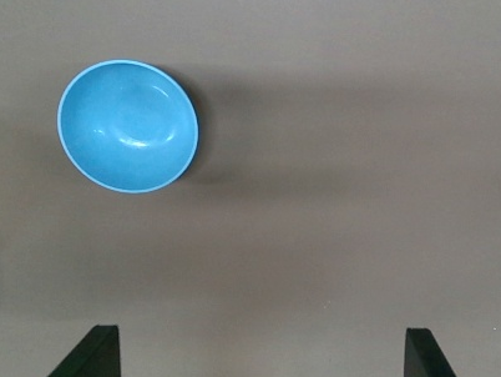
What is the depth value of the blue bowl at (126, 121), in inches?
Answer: roughly 20.2 inches
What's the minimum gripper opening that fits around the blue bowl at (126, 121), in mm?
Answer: roughly 134 millimeters
